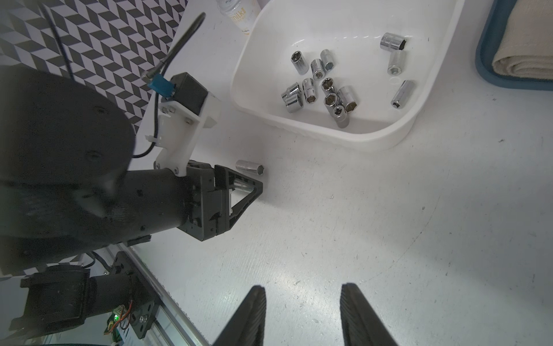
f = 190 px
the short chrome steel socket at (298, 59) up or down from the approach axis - Up.
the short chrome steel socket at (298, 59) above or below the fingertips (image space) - Above.
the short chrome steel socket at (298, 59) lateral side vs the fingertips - Right.
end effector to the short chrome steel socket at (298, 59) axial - 0.253 meters.
